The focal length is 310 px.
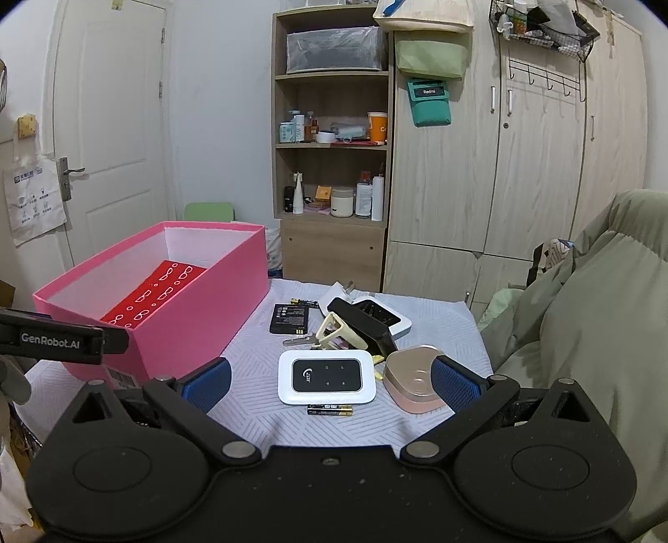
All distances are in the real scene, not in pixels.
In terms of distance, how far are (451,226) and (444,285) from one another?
25.1cm

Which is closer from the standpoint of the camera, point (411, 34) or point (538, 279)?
point (538, 279)

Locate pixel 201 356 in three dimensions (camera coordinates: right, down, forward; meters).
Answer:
(-0.136, 0.070, 0.306)

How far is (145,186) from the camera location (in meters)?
1.497

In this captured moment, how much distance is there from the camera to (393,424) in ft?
0.901

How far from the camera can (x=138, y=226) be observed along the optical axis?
1.505 meters

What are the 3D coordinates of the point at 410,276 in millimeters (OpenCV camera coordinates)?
(326, -54, 1247)

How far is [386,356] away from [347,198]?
1.039 m

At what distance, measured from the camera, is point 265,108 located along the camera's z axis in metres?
1.408

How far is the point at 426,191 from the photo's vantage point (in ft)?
3.529

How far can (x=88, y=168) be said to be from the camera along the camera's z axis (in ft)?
3.534

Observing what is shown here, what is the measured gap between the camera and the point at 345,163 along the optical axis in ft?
4.523

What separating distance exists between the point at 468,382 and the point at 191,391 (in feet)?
0.306

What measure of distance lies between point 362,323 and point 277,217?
1098mm

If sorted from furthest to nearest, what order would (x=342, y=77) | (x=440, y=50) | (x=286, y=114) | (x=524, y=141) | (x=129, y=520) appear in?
(x=286, y=114), (x=342, y=77), (x=524, y=141), (x=440, y=50), (x=129, y=520)

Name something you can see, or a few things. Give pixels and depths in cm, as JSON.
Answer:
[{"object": "teal pouch", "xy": [430, 102], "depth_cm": 89.0}]

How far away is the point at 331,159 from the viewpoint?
1384 mm

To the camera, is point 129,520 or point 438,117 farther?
point 438,117
